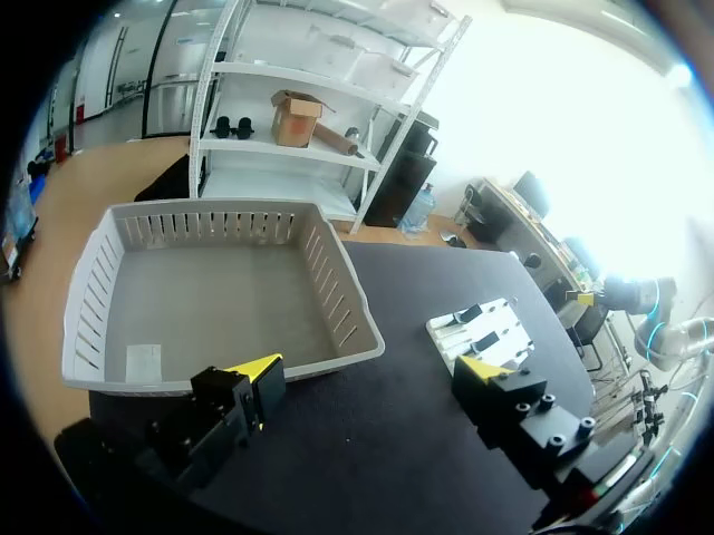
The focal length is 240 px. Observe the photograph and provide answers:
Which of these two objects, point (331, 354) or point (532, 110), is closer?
point (331, 354)

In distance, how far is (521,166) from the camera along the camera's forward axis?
86.87 inches

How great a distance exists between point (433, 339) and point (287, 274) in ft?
0.785

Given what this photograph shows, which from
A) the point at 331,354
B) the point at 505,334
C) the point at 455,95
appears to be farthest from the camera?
the point at 455,95

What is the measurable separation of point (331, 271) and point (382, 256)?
17.1cm

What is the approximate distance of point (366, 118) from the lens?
58.53 inches

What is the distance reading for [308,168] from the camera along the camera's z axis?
1.708 metres

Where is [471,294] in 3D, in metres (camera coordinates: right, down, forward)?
(0.227, 0.048, 0.478)

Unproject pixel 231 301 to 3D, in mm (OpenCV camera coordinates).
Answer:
(-166, 35, 251)

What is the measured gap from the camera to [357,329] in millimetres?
239

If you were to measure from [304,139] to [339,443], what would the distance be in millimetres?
1266

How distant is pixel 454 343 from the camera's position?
0.351 metres

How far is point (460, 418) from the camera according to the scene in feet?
0.866

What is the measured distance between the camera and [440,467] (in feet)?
0.670

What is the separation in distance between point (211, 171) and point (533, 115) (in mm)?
3129

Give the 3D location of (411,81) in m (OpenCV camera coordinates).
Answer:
(0.235, -1.031, 0.941)

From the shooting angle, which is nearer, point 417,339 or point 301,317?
point 301,317

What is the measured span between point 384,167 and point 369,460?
1.458 meters

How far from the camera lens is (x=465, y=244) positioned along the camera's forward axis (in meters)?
2.375

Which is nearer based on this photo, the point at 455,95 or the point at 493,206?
the point at 455,95

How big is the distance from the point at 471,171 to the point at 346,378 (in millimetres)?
2474

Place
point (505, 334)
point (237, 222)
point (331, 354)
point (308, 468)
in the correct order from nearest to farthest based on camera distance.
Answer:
1. point (308, 468)
2. point (331, 354)
3. point (237, 222)
4. point (505, 334)

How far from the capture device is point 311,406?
21.3 cm
